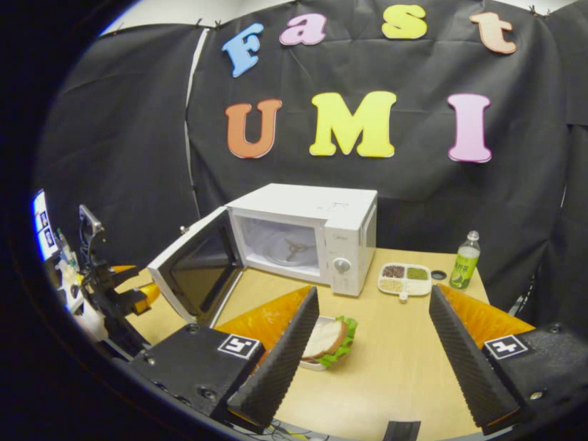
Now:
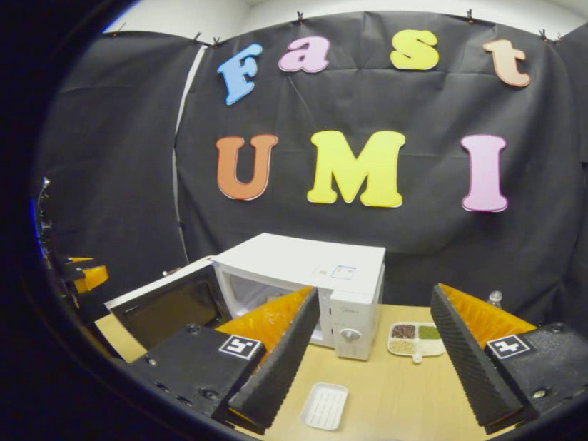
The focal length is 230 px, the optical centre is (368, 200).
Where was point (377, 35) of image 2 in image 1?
[370, 10]
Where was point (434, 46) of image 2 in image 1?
[422, 18]
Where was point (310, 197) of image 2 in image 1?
[312, 150]
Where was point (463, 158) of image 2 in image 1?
[449, 114]
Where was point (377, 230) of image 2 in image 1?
[372, 177]
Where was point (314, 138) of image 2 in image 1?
[314, 100]
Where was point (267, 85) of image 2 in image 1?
[270, 57]
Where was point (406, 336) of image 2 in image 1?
[395, 276]
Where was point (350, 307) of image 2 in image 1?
[340, 234]
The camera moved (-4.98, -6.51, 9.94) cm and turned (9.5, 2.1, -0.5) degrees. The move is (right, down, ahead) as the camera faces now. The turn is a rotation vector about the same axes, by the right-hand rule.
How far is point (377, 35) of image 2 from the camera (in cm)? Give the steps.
Same point in image 1: (370, 10)
Lens distortion: too large to triangulate
Estimated depth ≈ 73.6 cm
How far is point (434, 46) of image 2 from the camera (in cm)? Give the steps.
Same point in image 1: (422, 18)
Lens distortion: too large to triangulate
Estimated depth ≈ 71.1 cm
